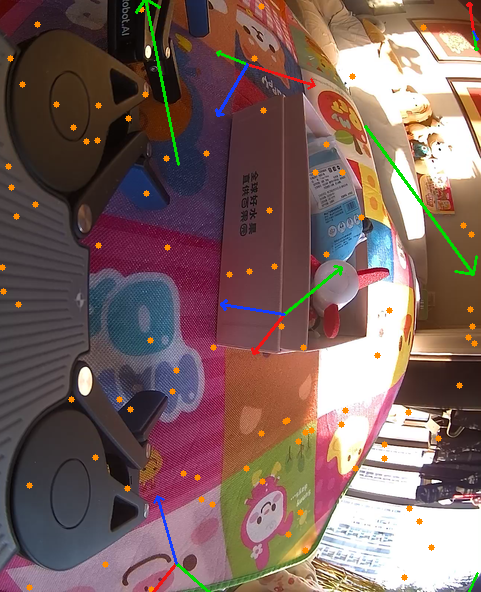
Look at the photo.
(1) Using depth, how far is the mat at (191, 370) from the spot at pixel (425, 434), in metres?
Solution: 4.12 m
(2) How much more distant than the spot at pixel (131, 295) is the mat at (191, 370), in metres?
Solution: 0.04 m
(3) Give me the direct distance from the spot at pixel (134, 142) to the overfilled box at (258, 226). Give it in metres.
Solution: 0.12 m
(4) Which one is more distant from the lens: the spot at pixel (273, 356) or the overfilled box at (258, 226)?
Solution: the spot at pixel (273, 356)
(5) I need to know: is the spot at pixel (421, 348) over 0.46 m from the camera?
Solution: yes
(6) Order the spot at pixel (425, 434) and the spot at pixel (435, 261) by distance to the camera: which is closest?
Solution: the spot at pixel (435, 261)
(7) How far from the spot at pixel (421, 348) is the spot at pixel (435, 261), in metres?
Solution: 0.63 m
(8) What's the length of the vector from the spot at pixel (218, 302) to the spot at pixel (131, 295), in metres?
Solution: 0.07 m
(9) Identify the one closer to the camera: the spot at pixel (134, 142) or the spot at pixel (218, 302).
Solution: the spot at pixel (134, 142)
